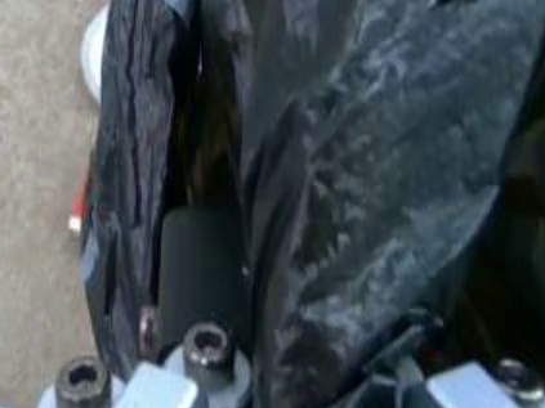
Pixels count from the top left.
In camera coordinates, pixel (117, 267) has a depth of 5 inches.
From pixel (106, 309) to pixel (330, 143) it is 3 inches.
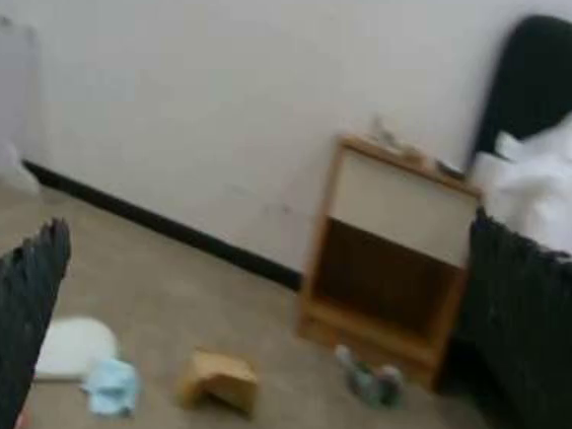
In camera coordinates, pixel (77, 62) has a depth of 66 inches.
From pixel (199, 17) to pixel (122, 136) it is 16 inches.
